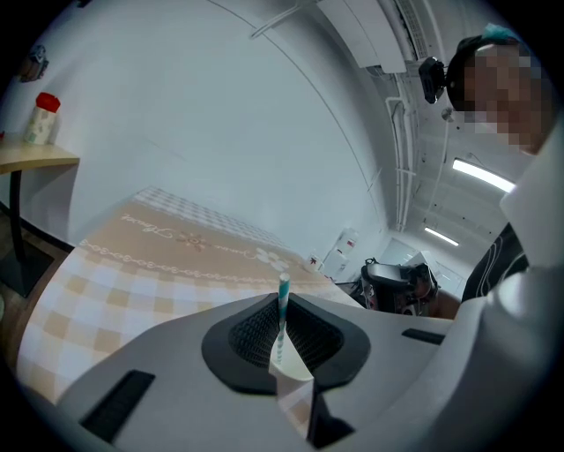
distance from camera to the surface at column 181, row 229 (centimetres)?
37.2

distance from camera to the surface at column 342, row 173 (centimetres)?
128.4

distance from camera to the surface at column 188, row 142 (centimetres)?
52.6

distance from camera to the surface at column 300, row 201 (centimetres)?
113.2

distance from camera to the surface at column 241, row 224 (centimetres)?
85.4

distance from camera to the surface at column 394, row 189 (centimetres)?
228.1

